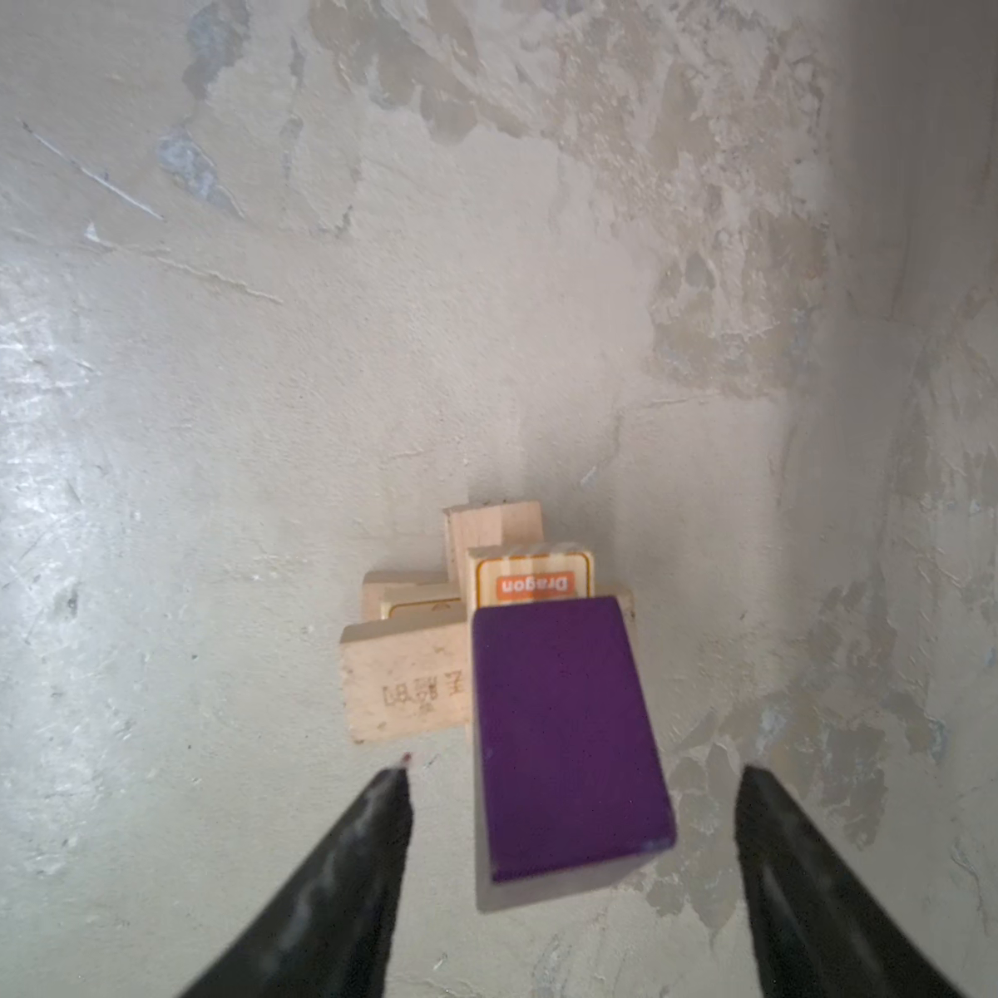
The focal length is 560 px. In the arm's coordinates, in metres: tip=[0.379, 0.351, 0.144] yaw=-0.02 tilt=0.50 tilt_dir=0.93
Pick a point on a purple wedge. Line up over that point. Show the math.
Purple wedge: at (567, 734)
Where the gripper would land: (567, 811)
Gap right in the picture ≈ -0.001 m
Gap up in the picture ≈ 0.013 m
Picture right, in the arm's axes = (cos(yaw), sin(yaw)) = (cos(-0.02), sin(-0.02)) = (1.000, -0.020)
Picture up, in the arm's axes = (-sin(yaw), cos(yaw)) = (0.020, 1.000)
Move = gap right · picture right + gap up · picture up = -0.001 · (1.000, -0.020) + 0.013 · (0.020, 1.000) = (-0.001, 0.013) m
Goal = tip + move = (0.379, 0.351) + (-0.001, 0.013) = (0.378, 0.364) m
Length of the move = √((-0.001)² + 0.013²) = 0.013 m
Lined up already (within 0.02 m)? 0.013 < 0.02, so yes
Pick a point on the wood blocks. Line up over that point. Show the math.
Wood blocks: at (402, 691)
Where the gripper would land: (567, 811)
Gap right in the picture ≈ -0.025 m
Gap up in the picture ≈ 0.001 m
Picture right, in the arm's axes = (cos(yaw), sin(yaw)) = (cos(-0.02), sin(-0.02)) = (1.000, -0.020)
Picture up, in the arm's axes = (-sin(yaw), cos(yaw)) = (0.020, 1.000)
Move = gap right · picture right + gap up · picture up = -0.025 · (1.000, -0.020) + 0.001 · (0.020, 1.000) = (-0.025, 0.002) m
Goal = tip + move = (0.379, 0.351) + (-0.025, 0.002) = (0.354, 0.353) m
Length of the move = √((-0.025)² + 0.002²) = 0.025 m
Lined up already (within 0.02 m)? 0.025 ≥ 0.02, so no
